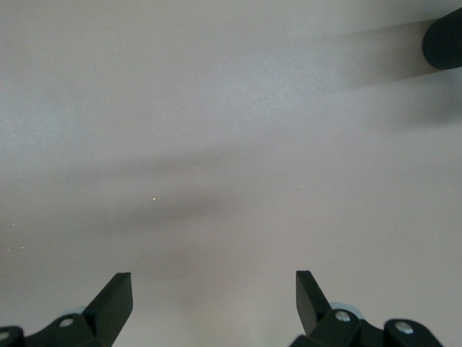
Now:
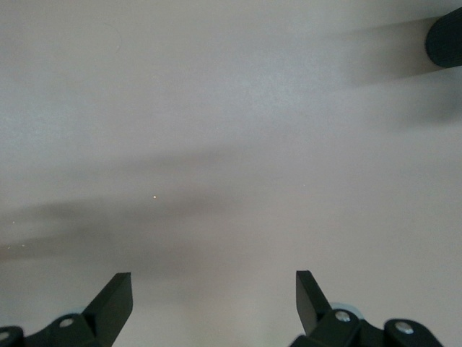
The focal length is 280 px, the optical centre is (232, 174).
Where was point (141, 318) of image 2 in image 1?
[141, 319]
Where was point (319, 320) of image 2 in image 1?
on the gripper
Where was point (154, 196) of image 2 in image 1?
[154, 198]
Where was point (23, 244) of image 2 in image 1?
[23, 246]
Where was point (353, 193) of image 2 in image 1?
[352, 194]
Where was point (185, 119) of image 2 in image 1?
[184, 121]
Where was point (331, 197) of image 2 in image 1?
[330, 198]
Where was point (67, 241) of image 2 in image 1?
[67, 243]
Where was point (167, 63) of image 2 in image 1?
[167, 65]
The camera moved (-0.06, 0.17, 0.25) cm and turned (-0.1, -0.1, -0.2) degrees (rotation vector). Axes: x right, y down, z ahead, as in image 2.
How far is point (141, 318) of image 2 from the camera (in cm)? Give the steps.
In image 1: (141, 319)
Lens distortion: small
Corrected for the turn = (141, 319) rotated by (0.1, 0.1, 0.2) degrees = (141, 318)
Disparity in x = 141 − 141 = 0 px, too small to triangulate
Depth ≈ 64.4 cm
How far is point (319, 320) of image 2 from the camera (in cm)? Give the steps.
In image 1: it moves with the camera, so can't triangulate
Depth ≈ 11.5 cm
